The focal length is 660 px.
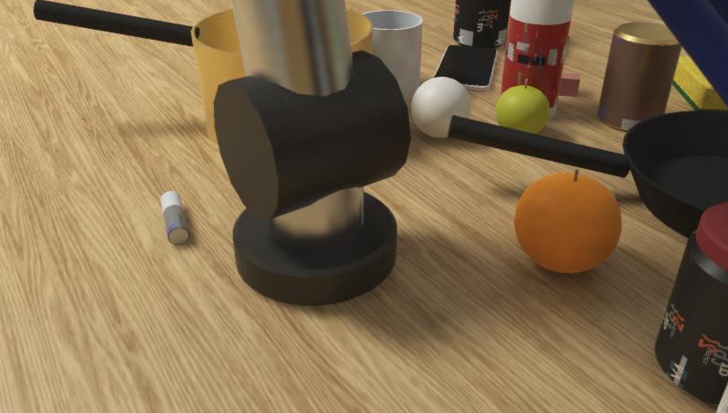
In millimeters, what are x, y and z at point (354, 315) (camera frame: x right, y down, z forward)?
(-7, 82, 496)

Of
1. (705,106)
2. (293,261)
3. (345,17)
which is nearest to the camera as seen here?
(345,17)

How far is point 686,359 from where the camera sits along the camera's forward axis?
0.418 m

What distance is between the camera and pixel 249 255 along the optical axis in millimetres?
505

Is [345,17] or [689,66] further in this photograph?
[689,66]

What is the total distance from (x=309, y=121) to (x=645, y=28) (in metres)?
0.484

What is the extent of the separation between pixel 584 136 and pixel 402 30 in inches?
9.76

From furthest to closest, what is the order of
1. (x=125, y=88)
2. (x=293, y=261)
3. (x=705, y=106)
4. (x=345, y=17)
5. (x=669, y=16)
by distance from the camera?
1. (x=125, y=88)
2. (x=705, y=106)
3. (x=293, y=261)
4. (x=345, y=17)
5. (x=669, y=16)

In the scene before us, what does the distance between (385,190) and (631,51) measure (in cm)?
31.8

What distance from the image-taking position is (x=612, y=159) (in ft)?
2.019

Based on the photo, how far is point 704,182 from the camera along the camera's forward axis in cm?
65.9

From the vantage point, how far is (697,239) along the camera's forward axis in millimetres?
402

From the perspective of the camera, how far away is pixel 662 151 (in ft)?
2.281

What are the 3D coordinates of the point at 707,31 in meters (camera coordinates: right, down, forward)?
(0.098, -0.050, 0.188)

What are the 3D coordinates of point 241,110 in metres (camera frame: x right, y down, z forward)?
(-0.084, -0.066, 0.452)

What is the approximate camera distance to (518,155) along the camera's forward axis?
71.6 centimetres

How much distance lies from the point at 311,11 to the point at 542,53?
1.299 ft

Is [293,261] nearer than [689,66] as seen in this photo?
Yes

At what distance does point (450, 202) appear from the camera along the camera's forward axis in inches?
24.93

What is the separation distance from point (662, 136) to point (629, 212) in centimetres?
13.0

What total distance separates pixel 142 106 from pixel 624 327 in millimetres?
622

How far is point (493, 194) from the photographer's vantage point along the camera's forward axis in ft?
2.120

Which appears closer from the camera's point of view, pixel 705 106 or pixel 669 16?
pixel 669 16
